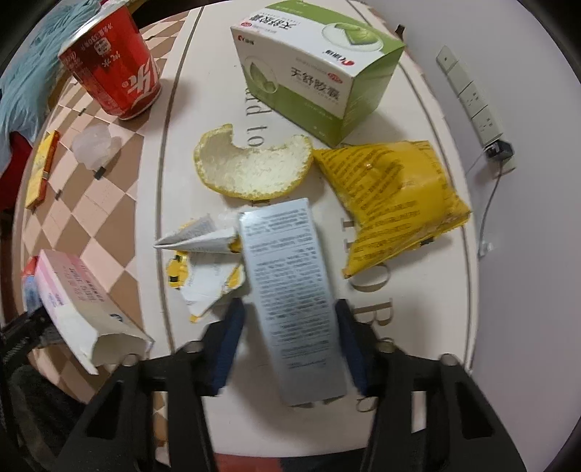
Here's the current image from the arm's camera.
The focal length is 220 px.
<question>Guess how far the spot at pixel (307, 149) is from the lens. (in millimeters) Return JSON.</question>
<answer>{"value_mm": 111}</answer>
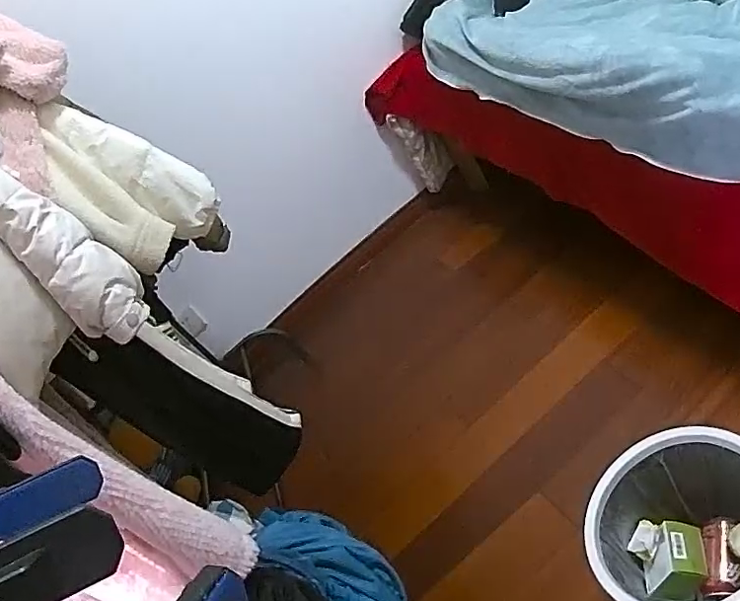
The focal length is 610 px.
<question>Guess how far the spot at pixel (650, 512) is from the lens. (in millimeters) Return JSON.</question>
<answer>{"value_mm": 727}</answer>
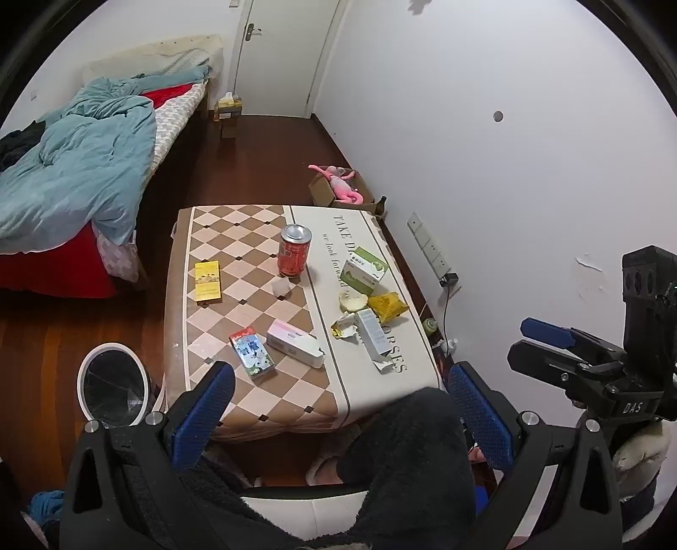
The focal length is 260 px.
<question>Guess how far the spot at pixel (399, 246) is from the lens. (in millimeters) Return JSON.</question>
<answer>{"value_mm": 1321}</answer>
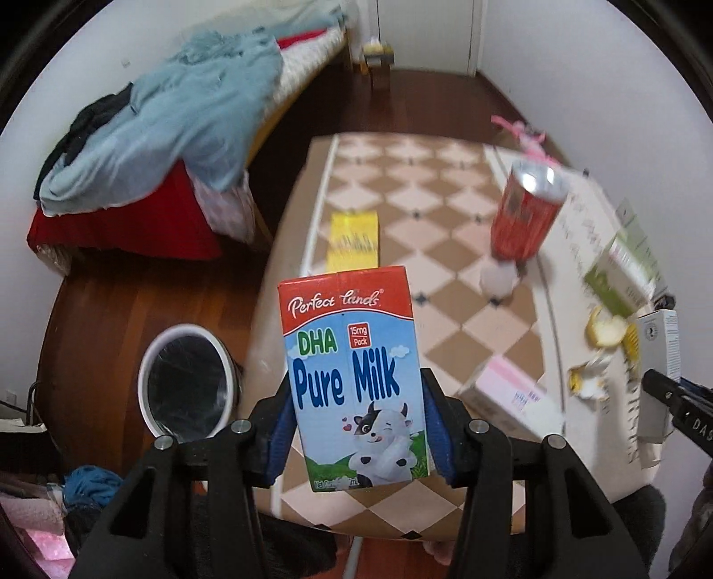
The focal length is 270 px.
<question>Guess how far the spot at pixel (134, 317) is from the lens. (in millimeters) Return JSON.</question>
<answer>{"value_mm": 805}</answer>
